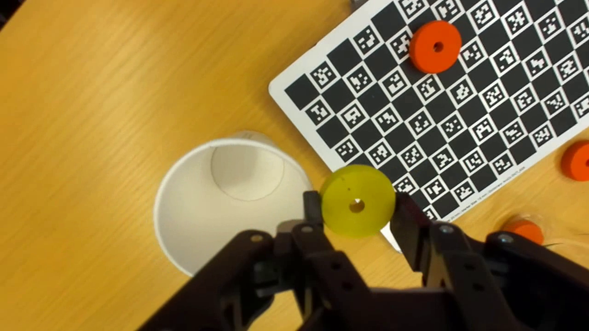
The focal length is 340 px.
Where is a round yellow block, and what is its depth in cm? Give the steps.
Position in the image: (356, 192)
Endpoints: (354, 164), (361, 236)
Apparent size = √((361 - 354)² + (236 - 164)²) = 72 px
Actual size ≈ 3.5 cm
Distance from the camera = focal length · actual size / apparent size = 340 · 3.5 / 72 = 16.5 cm
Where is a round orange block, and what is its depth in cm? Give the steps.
Position in the image: (436, 42)
Endpoints: (409, 46), (460, 46)
Apparent size = 460 - 409 = 51 px
Actual size ≈ 3.8 cm
Distance from the camera = focal length · actual size / apparent size = 340 · 3.8 / 51 = 25.3 cm
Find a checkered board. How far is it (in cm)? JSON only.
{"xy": [453, 129], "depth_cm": 27.9}
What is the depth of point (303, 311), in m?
0.11
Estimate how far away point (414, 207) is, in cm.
14.6
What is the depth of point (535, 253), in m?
0.11
